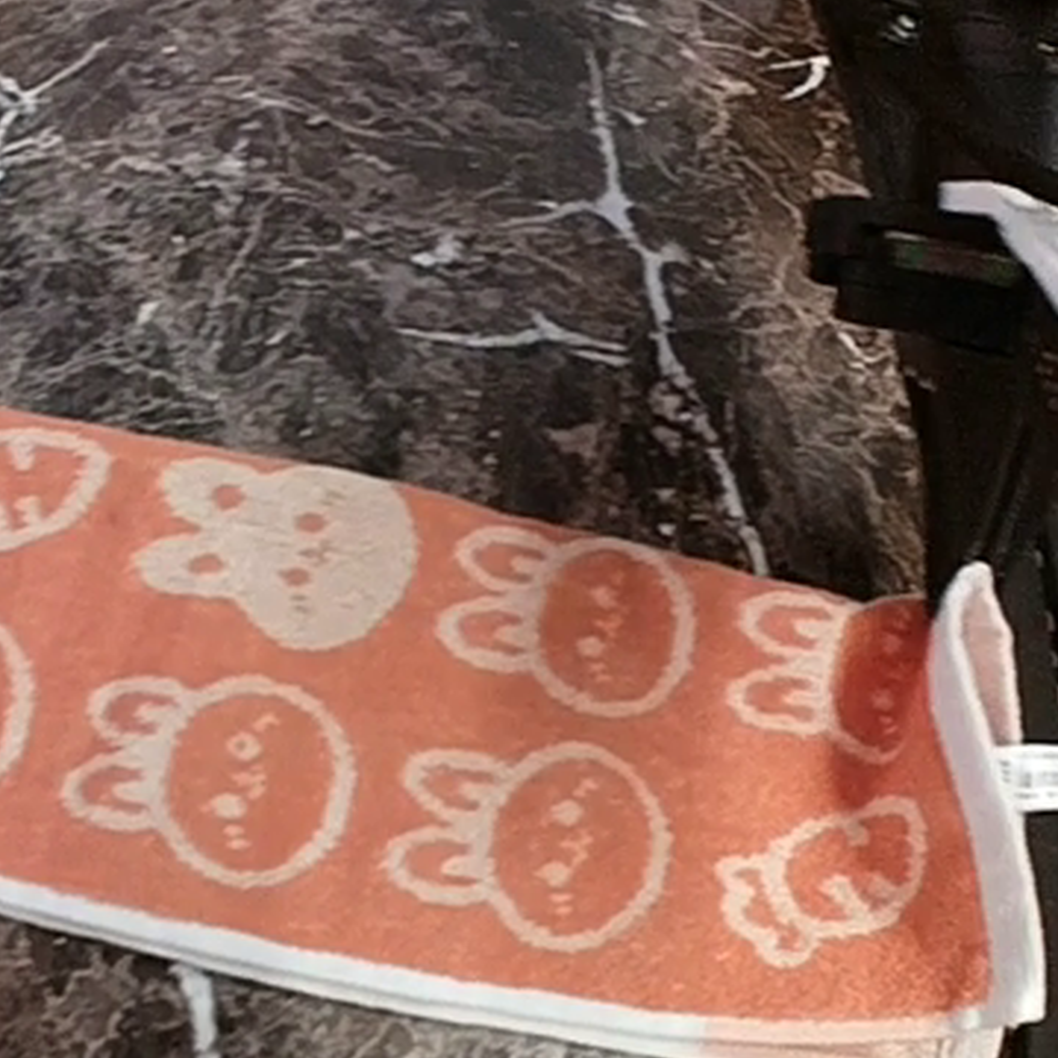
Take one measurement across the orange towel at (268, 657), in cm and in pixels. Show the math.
Physical size ≈ 12.4 cm
Edges: (217, 969), (300, 467)
Size in pixels = √((300 - 217)² + (969 - 467)²) = 509 px
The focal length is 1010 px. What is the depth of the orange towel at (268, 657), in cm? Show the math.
Distance = focal length × physical size / size in pixels = 1010 × 12.4 / 509 = 24.6 cm
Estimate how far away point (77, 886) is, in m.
0.214
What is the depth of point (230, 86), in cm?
33.0
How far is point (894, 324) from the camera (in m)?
0.193
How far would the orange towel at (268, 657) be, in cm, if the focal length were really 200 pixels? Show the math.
Distance = focal length × physical size / size in pixels = 200 × 12.4 / 509 = 4.9 cm
